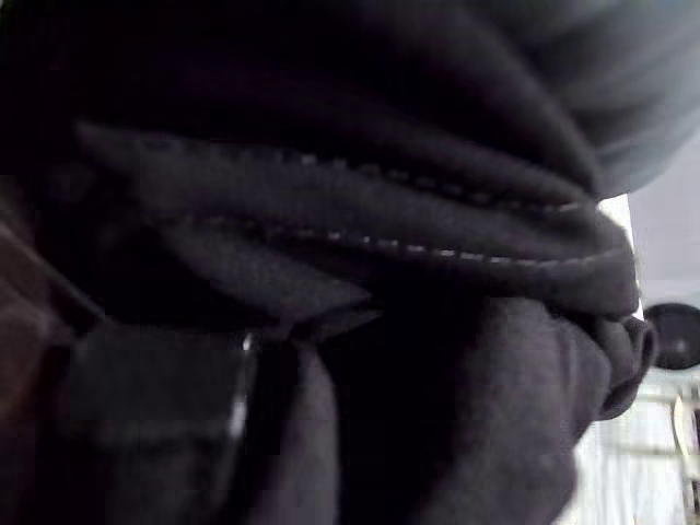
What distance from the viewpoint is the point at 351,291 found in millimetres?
59

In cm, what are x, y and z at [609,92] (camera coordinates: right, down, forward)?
(4.8, -3.5, 6.4)

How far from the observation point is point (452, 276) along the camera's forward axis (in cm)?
5.9

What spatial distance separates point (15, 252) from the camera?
0.052 meters

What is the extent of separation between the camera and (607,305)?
0.227 ft

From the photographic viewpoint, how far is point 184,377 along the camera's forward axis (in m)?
0.050

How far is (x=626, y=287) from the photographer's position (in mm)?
71

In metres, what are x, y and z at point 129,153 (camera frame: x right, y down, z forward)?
(-0.037, -0.019, 0.053)

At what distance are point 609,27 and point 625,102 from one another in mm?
18

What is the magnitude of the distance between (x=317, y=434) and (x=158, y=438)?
0.88 inches

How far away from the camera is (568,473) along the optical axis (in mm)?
56

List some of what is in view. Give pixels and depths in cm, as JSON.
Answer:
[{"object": "black cloth", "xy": [361, 263], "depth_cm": 5.8}]

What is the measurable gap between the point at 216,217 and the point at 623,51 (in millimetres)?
77

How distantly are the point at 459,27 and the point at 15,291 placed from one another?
7.9 cm

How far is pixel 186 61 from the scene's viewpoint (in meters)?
0.054
